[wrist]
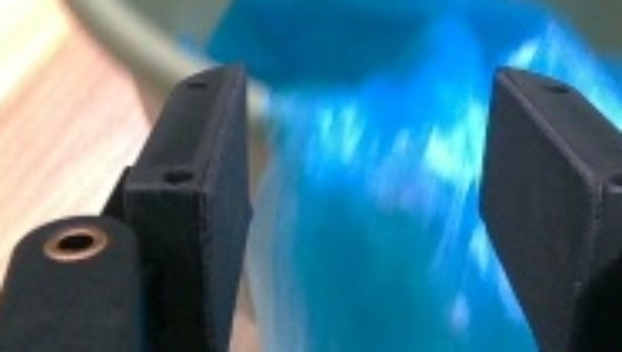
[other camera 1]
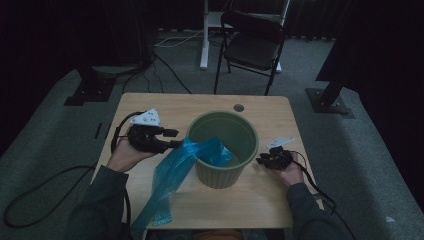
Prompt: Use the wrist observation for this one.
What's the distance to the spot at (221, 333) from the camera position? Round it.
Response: Roughly 0.09 meters.

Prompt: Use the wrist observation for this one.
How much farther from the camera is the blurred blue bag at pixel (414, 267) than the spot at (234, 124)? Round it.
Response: Roughly 0.05 meters.

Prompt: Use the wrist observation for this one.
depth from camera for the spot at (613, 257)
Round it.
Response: Roughly 0.08 meters.

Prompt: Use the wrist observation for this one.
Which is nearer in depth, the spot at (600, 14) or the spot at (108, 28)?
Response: The spot at (108, 28).

